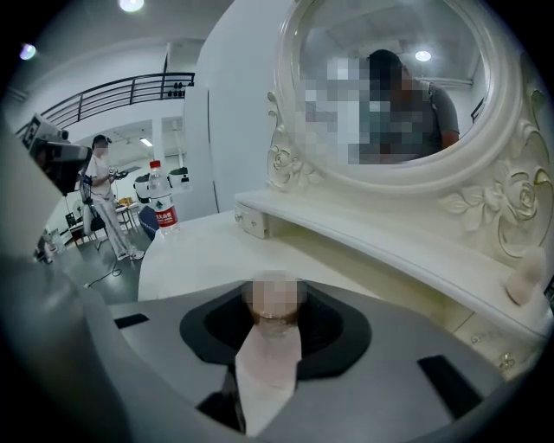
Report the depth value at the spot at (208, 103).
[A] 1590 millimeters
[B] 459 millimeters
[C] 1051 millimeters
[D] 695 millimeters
C
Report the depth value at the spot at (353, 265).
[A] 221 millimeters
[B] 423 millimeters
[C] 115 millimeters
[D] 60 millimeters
A
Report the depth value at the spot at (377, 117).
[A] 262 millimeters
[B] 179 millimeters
B
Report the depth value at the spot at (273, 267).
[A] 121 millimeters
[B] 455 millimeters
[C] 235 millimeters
C
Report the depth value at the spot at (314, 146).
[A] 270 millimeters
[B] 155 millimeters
A
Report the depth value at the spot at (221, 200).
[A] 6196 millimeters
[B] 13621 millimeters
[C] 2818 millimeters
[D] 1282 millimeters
D
